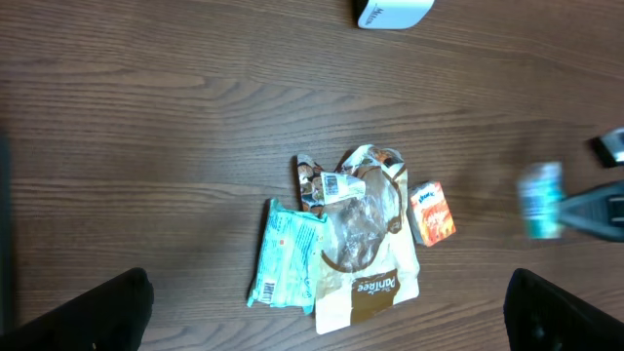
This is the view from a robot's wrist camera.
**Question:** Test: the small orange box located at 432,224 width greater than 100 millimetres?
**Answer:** No

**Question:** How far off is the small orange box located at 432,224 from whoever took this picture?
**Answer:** 41.4 centimetres

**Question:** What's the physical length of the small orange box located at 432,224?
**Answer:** 7.6 centimetres

